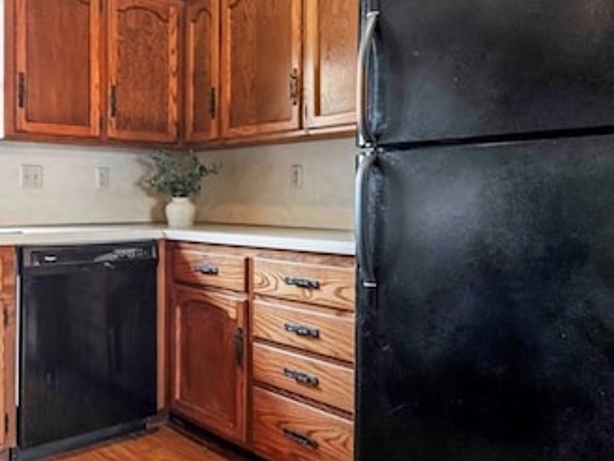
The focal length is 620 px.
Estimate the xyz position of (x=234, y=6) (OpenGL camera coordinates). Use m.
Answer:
(-0.35, 1.08, -2.90)

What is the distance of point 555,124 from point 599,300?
1.20 ft

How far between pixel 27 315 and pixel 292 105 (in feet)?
4.49

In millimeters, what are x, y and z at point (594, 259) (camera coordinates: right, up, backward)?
(566, -54, -1315)

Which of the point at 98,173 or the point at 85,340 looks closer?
the point at 85,340

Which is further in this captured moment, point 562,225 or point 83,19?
point 83,19

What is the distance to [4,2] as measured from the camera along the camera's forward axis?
100 inches

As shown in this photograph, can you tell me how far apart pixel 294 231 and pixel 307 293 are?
58cm

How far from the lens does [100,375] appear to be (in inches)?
101

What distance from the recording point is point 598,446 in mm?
1339

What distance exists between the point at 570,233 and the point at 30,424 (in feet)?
6.74

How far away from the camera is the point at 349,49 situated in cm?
239

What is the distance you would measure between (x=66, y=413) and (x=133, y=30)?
5.97ft

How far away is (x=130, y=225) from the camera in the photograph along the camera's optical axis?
3.19 metres

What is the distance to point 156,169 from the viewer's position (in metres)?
3.39

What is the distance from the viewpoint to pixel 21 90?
260cm

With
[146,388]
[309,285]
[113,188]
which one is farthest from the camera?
[113,188]

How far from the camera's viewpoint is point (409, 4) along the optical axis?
5.18ft

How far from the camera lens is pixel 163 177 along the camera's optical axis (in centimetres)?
320

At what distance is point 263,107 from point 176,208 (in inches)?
29.2

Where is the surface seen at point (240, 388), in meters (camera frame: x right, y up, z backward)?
(-0.27, -0.61, -2.46)

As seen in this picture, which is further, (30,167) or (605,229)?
(30,167)

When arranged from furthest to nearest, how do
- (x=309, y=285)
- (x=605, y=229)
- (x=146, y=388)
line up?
(x=146, y=388) > (x=309, y=285) > (x=605, y=229)
